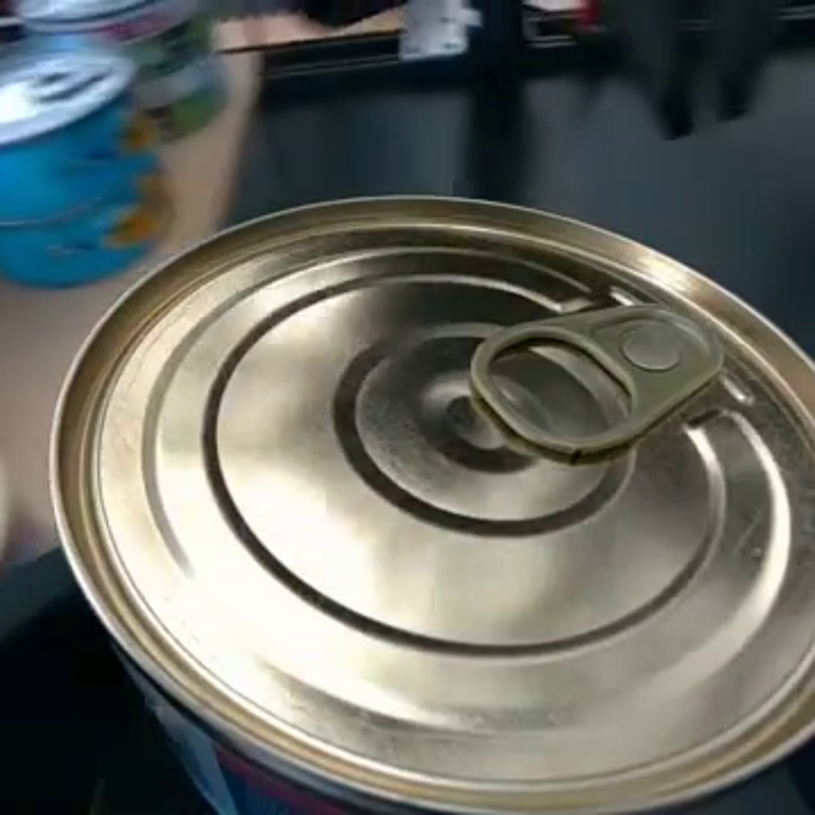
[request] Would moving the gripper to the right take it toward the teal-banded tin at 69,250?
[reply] no
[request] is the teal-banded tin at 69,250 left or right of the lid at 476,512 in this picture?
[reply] left
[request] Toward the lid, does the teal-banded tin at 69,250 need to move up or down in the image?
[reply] down
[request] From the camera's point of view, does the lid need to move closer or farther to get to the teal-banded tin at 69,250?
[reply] farther
